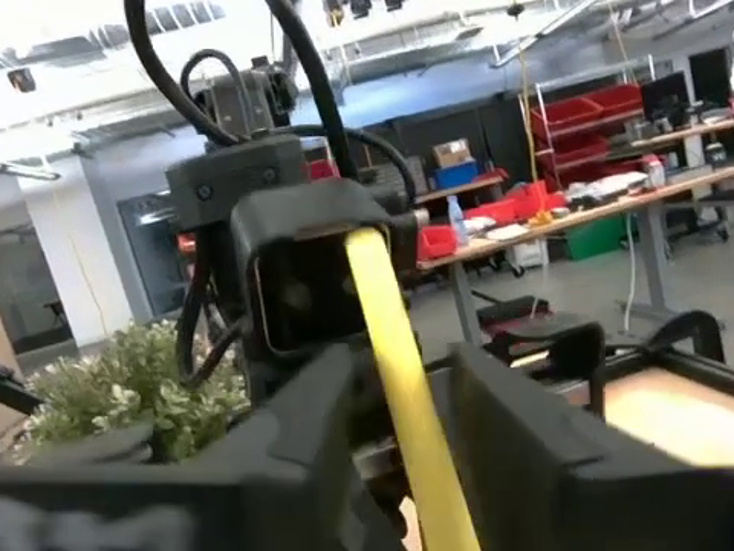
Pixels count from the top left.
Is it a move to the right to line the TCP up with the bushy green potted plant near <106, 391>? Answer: no
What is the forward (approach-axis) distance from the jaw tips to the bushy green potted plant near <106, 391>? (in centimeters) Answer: around 20.4 cm
